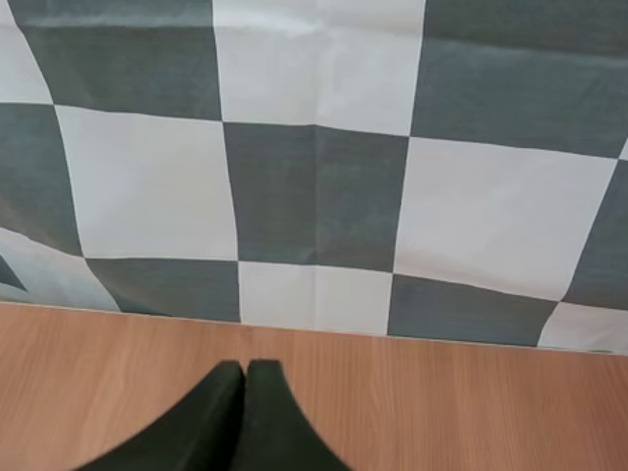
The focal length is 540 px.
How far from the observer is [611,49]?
0.358 metres

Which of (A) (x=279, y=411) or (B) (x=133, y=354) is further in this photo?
(B) (x=133, y=354)

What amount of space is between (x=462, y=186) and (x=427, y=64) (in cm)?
11.0

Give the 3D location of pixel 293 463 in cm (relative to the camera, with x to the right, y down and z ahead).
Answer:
(-0.3, 3.0, 7.1)

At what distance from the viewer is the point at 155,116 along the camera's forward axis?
0.461m

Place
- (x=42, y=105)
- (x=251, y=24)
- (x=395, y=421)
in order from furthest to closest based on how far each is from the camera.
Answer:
1. (x=395, y=421)
2. (x=42, y=105)
3. (x=251, y=24)

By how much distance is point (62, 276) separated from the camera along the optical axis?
0.613 metres

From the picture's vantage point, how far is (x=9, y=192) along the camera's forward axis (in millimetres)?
532

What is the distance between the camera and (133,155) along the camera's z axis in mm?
489

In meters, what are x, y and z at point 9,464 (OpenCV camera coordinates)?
(-0.276, 0.208, 0.485)

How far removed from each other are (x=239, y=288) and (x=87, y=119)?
0.221 metres

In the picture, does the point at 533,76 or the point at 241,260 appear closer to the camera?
the point at 533,76

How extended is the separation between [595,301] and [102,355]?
48.7 cm

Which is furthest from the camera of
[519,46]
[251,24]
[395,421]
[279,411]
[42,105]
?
[395,421]

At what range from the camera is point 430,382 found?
21.22 inches

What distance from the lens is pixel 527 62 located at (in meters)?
0.377

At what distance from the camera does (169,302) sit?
1.925ft

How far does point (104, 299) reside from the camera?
0.612 metres

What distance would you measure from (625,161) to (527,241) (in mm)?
102

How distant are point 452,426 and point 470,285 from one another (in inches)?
5.26

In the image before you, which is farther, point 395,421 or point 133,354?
point 133,354

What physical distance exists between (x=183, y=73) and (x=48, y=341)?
1.091 feet

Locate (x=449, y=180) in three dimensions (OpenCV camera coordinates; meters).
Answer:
(0.113, -0.045, 0.452)
